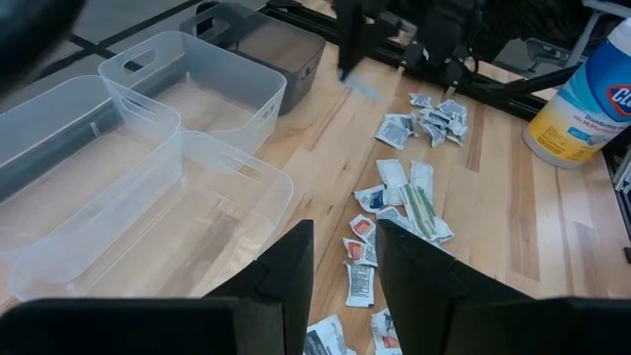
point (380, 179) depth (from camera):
18 in.
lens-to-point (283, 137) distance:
19 in.
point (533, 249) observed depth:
16 in.
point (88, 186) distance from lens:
14 in.
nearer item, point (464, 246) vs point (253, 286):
Point (253, 286).
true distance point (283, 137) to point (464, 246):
11 in.
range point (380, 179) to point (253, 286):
16 in.
